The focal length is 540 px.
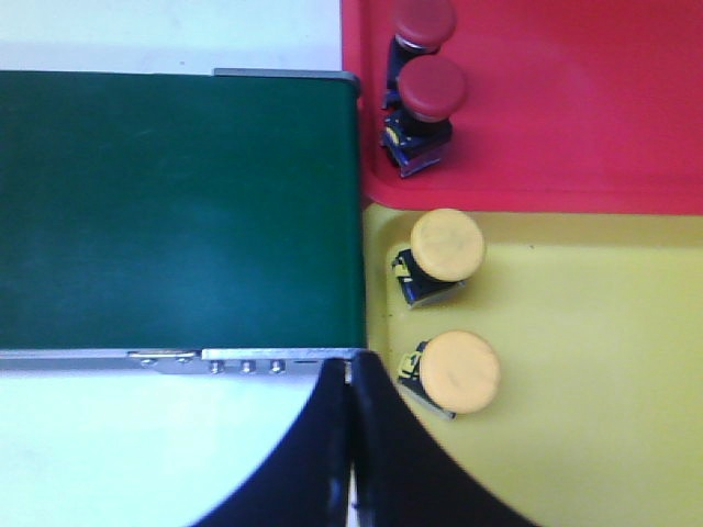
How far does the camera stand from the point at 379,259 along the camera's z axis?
330mm

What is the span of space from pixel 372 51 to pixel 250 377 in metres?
0.24

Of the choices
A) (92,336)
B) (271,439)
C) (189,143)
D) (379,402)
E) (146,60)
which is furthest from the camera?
(146,60)

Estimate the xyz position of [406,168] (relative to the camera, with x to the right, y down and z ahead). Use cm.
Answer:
(3.8, -5.3, 34.7)

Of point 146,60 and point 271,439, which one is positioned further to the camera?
point 146,60

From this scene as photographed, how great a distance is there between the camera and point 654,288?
1.143 feet

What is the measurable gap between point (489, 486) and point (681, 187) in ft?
0.79

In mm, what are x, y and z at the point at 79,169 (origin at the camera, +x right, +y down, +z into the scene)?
(-135, -41, 275)

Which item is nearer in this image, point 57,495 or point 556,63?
point 57,495

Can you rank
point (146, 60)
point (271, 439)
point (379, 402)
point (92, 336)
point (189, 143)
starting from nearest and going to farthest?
point (379, 402) < point (92, 336) < point (189, 143) < point (271, 439) < point (146, 60)

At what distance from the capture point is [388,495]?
0.07 metres

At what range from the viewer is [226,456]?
0.993ft

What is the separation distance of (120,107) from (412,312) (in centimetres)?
20.1

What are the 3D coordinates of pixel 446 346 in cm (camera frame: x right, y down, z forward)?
(4.6, 4.5, 25.3)

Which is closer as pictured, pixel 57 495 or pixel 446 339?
pixel 446 339

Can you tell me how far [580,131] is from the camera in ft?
1.26

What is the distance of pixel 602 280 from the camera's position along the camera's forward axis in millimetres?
348

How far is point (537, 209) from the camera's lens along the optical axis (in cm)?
32.7

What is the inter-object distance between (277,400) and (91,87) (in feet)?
0.65

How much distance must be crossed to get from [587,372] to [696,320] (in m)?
0.08

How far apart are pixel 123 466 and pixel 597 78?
15.85 inches

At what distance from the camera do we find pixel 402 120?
31.7 centimetres

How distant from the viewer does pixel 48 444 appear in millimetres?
298
